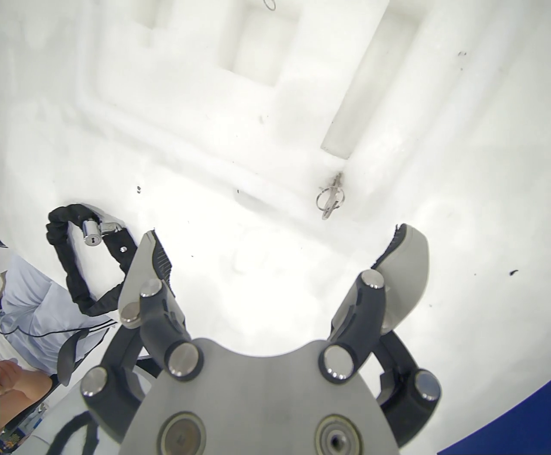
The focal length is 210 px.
depth reading for the spot at (292, 263): 22.8 centimeters
range the spot at (258, 133) to the spot at (114, 372): 15.9 centimeters
closest between the spot at (314, 325) and the spot at (390, 108): the spot at (390, 108)
the spot at (228, 220) depth estimate: 23.4 centimeters
farthest of the spot at (114, 372) and the spot at (258, 133): the spot at (258, 133)
real distance the spot at (228, 220) to the spot at (314, 325): 16.6 centimeters
camera depth of the spot at (314, 149): 15.5 centimeters
line length the spot at (314, 149) to the spot at (292, 263): 12.7 centimeters
